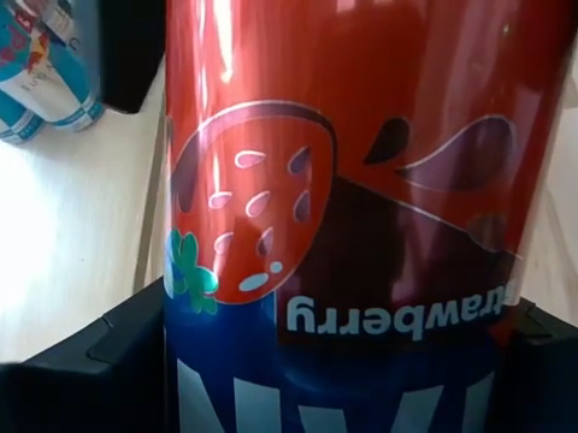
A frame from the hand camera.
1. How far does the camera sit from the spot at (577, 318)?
30.5 centimeters
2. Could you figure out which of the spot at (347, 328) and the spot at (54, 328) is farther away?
the spot at (54, 328)
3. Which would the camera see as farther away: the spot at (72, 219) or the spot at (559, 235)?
the spot at (559, 235)
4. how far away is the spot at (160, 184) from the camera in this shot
25.5 centimeters
